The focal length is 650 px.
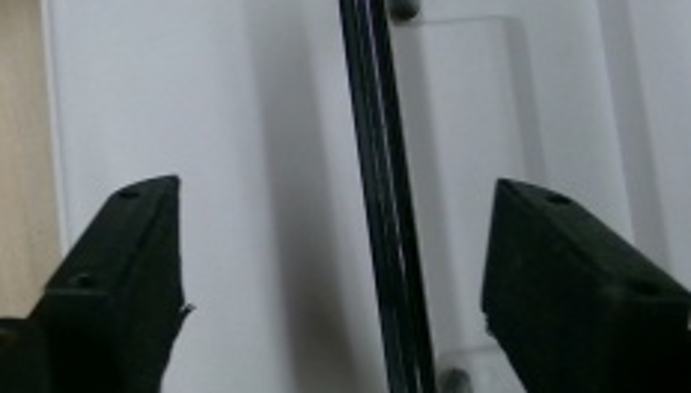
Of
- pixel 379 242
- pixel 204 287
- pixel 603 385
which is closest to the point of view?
pixel 603 385

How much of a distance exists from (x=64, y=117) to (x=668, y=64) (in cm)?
14.6

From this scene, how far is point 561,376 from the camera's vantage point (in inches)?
3.31

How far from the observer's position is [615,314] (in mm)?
73

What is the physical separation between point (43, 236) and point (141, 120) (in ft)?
0.533

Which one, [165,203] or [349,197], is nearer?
[165,203]

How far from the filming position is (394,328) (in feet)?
0.380

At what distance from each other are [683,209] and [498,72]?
5.4 cm

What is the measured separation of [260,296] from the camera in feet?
0.484

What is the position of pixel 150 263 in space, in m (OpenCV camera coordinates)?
(-0.025, 0.009, 0.080)

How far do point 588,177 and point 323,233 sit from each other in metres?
0.066

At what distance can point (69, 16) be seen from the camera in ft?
0.486

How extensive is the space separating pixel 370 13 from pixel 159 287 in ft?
0.209

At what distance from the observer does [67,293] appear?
6.6 centimetres

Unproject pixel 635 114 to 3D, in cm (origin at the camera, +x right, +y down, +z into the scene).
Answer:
(6.9, -2.0, 16.4)

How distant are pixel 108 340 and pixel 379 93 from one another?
0.068m

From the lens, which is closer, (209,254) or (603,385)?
(603,385)

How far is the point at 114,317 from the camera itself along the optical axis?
68 millimetres

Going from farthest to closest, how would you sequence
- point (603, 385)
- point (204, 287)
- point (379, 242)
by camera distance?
point (204, 287)
point (379, 242)
point (603, 385)

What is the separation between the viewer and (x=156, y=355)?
84 millimetres

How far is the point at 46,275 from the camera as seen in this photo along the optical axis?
0.280 meters

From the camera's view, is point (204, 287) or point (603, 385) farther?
point (204, 287)

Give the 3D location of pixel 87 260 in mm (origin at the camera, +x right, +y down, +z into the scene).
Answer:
(-30, 8, 73)
